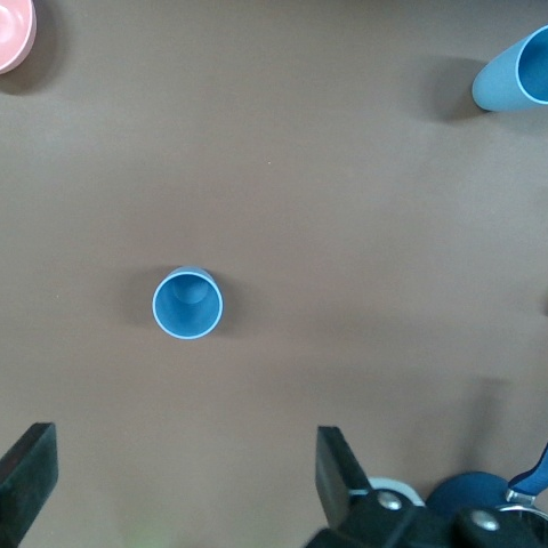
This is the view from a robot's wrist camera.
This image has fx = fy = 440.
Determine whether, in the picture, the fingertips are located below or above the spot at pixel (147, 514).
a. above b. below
a

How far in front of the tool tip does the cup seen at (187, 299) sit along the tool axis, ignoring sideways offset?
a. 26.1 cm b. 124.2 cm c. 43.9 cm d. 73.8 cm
c

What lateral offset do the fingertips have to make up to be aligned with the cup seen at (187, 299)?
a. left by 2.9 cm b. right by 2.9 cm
a

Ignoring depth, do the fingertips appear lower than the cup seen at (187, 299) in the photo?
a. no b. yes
b

